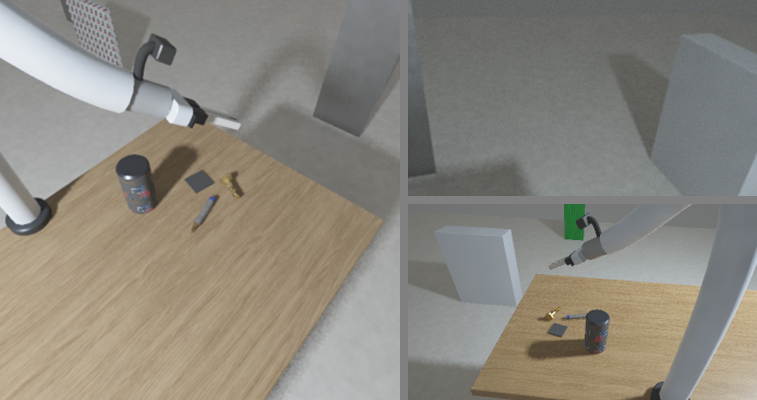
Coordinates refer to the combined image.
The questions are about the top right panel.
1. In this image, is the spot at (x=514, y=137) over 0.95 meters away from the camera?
yes
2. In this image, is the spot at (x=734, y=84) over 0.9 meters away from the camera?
yes
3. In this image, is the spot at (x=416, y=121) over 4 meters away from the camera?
no
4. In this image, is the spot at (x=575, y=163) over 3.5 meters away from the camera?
no
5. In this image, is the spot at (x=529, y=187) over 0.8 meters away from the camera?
yes
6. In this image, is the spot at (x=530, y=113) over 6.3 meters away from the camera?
no
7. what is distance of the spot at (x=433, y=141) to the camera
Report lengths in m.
2.12
